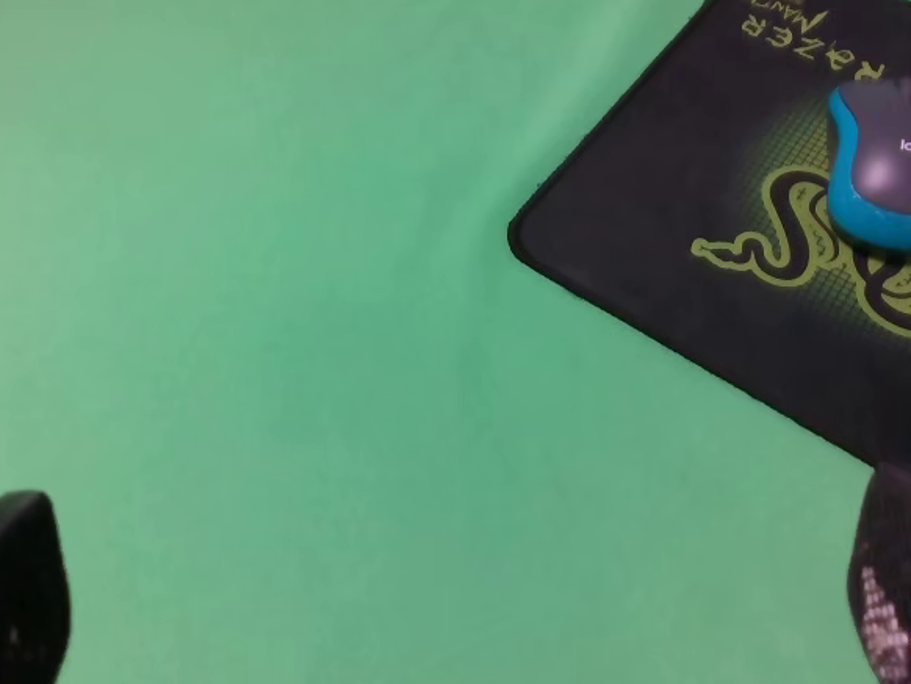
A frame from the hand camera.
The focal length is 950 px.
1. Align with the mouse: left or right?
right
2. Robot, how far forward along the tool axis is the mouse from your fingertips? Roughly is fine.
32 cm
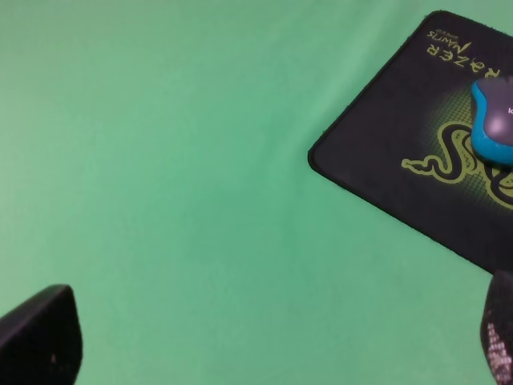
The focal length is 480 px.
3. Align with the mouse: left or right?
right
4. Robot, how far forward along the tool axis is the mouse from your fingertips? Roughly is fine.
32 cm
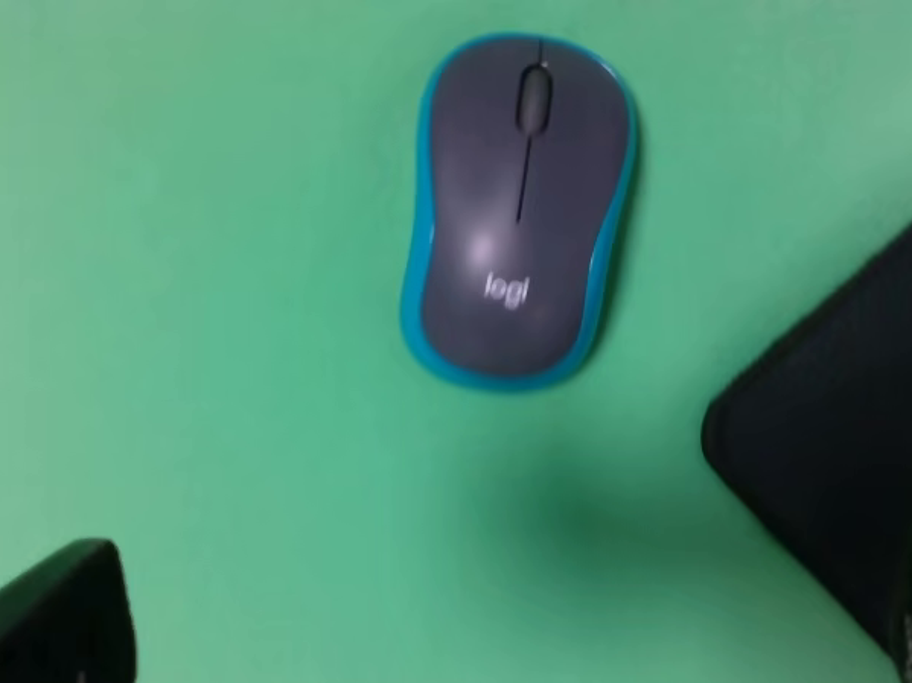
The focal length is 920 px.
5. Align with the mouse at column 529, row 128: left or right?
right
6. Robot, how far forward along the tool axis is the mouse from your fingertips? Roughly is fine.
14 cm
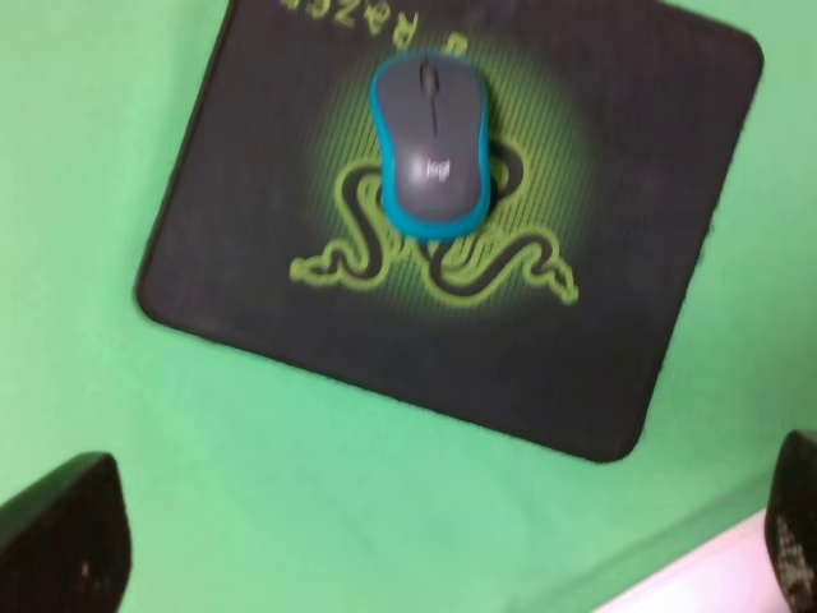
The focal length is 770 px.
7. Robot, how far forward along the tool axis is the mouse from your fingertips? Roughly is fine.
29 cm
